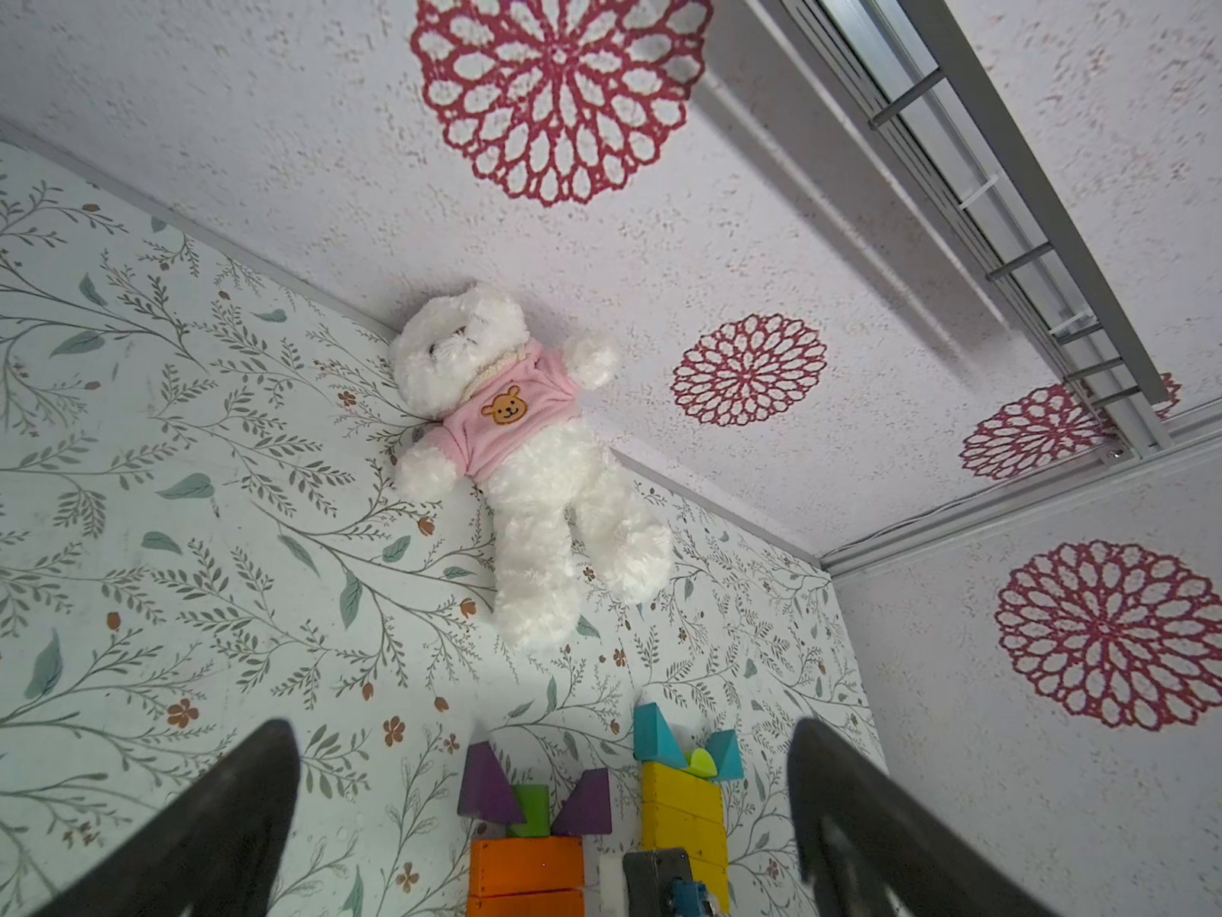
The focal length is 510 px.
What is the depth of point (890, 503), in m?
0.763
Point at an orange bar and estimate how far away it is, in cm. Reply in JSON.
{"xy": [512, 864], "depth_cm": 34.6}
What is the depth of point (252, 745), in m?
0.071
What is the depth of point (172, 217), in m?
0.440
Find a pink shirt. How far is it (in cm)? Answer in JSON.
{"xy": [527, 399], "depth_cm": 44.6}
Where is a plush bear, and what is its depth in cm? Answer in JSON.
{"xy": [476, 374], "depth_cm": 44.2}
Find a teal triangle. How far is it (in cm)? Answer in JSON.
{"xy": [654, 746], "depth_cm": 44.8}
